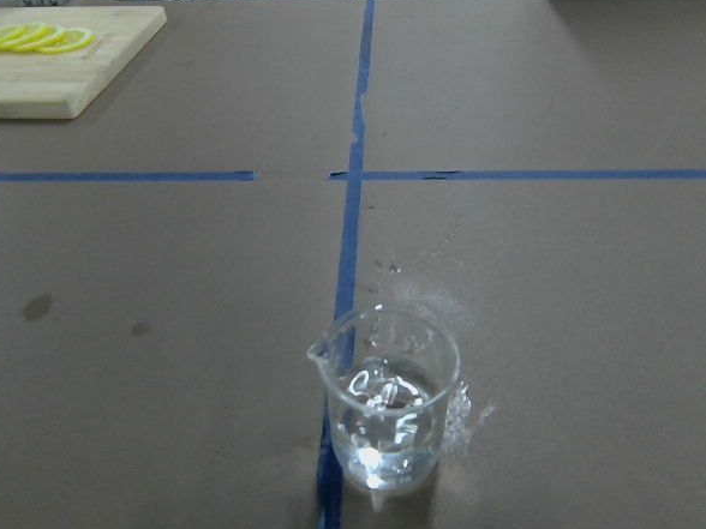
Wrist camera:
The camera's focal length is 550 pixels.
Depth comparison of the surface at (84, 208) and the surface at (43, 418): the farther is the surface at (84, 208).
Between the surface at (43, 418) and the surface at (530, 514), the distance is 8.3 in.
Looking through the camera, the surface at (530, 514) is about 8.4 in away.
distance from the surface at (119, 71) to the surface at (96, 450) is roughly 16.1 in
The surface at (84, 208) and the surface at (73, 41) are 10.4 in apart.
